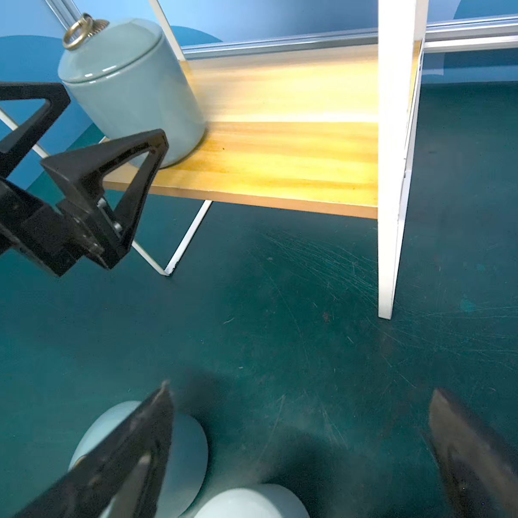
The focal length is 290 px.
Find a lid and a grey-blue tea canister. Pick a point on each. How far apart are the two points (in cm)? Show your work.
Lid: at (112, 45), depth ≈ 19.4 cm
Grey-blue tea canister: at (121, 74), depth ≈ 19.3 cm
Difference in the image plane ≈ 2.0 cm
Depth difference = 19.4 - 19.3 = 0.1 cm
Straight-line distance = √(difference in the image plane² + depth difference²) = √(2.0² + 0.1²) = 2.0 cm
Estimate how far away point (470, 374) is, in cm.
26.5
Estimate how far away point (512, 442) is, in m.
0.233
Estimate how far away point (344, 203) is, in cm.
18.5
